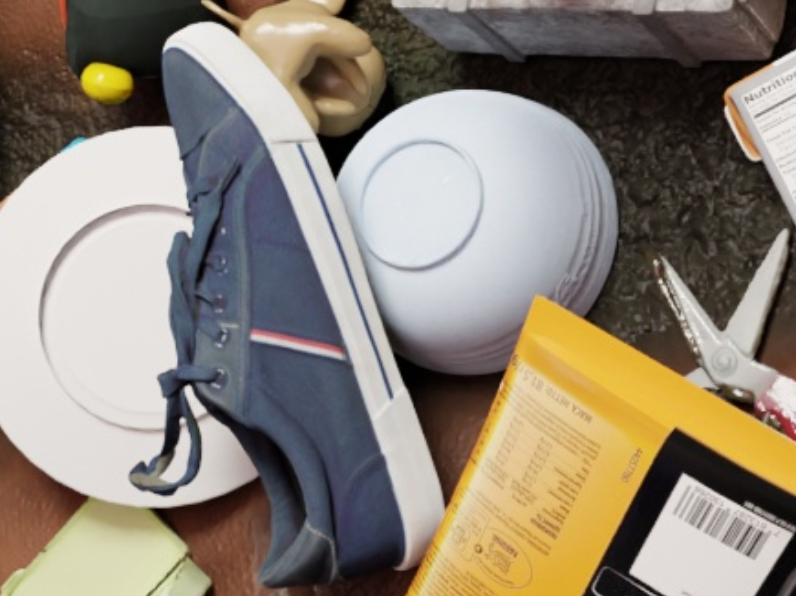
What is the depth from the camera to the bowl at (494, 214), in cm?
84.1
